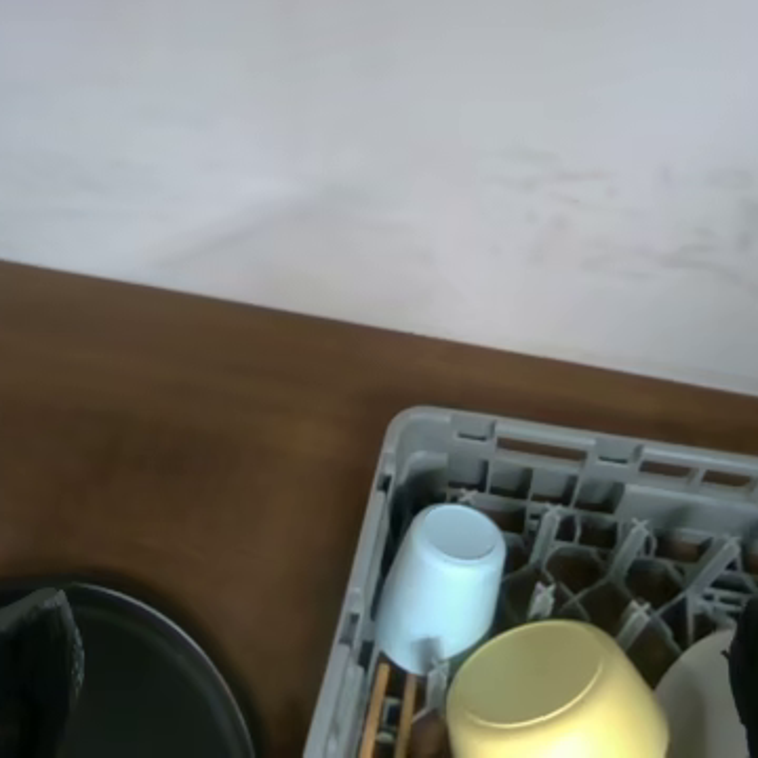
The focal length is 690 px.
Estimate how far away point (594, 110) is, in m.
0.436
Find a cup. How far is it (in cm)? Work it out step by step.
Pixel: (443, 580)
Endpoints: (418, 672), (465, 508)
Size in pixels = sqrt((465 - 418)^2 + (672 - 508)^2) = 171 px
Actual size ≈ 10.1 cm
Depth = focal length * actual size / size in pixels = 690 * 10.1 / 171 = 40.8 cm
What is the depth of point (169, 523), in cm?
52.8
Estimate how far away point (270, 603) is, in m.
0.486
